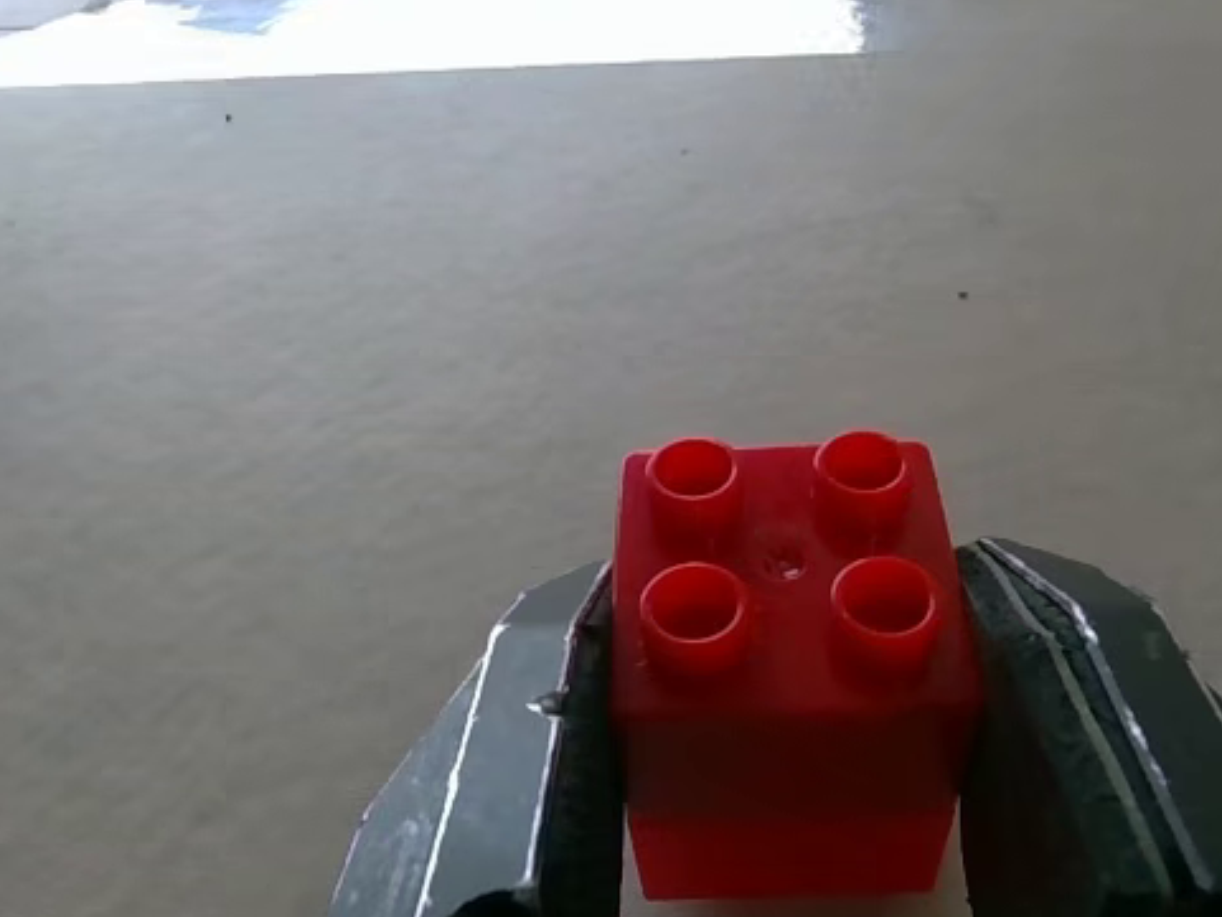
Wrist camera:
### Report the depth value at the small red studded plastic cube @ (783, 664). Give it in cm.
8.0

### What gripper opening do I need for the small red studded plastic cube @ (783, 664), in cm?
2.9

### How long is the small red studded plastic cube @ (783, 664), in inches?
1.7

